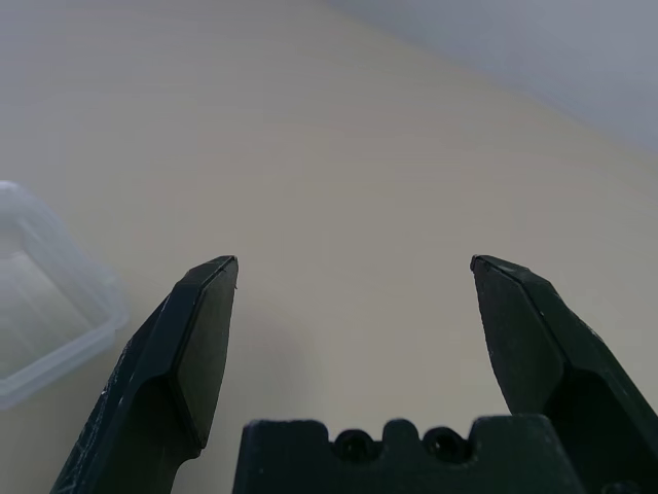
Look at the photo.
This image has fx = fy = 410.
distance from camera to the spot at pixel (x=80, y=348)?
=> approximately 20.6 cm
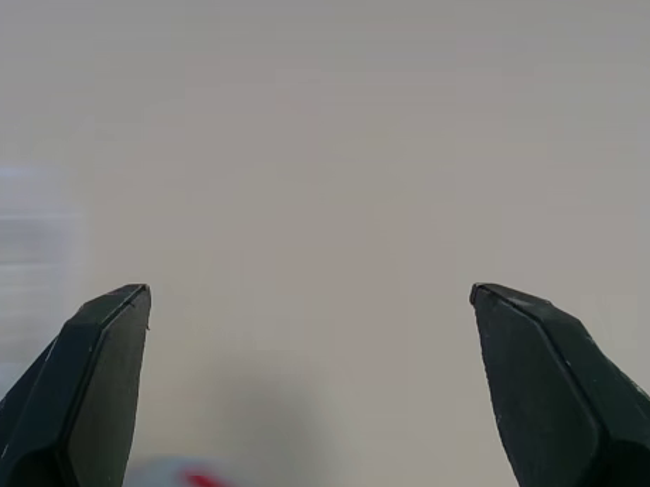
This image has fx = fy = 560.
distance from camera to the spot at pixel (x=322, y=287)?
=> approximately 24.7 cm
